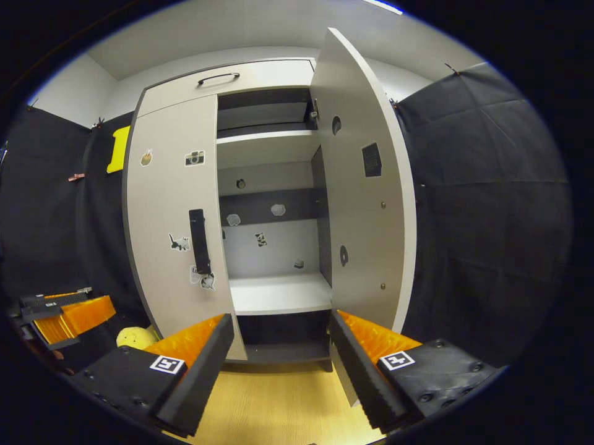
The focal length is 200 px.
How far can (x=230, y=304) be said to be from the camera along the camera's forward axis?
0.393m

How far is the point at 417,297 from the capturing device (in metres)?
0.815

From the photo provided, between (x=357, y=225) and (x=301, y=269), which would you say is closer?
(x=357, y=225)

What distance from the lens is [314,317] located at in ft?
2.061

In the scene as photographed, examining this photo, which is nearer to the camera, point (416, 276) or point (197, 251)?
point (197, 251)

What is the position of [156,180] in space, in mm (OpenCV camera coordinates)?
(-330, -117, 375)

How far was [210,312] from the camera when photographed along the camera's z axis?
394mm

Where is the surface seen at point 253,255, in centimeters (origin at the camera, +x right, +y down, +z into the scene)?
(-14.6, 12.7, 64.5)

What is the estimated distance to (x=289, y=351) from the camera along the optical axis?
45.6 centimetres

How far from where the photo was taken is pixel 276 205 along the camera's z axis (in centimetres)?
64.2

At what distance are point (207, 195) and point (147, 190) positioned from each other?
174mm

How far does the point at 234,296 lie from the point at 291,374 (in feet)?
1.114

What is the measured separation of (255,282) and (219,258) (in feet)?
0.779

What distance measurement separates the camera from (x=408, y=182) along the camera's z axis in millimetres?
151

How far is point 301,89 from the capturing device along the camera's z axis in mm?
406

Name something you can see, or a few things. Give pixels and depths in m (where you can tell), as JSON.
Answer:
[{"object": "dark vertical handle", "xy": [198, 240], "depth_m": 0.356}, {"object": "wooden floor", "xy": [277, 402]}, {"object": "yellow plush toy", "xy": [136, 337], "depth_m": 0.403}]

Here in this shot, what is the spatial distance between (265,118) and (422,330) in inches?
50.99

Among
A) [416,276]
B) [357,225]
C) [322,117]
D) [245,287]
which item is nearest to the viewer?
[357,225]
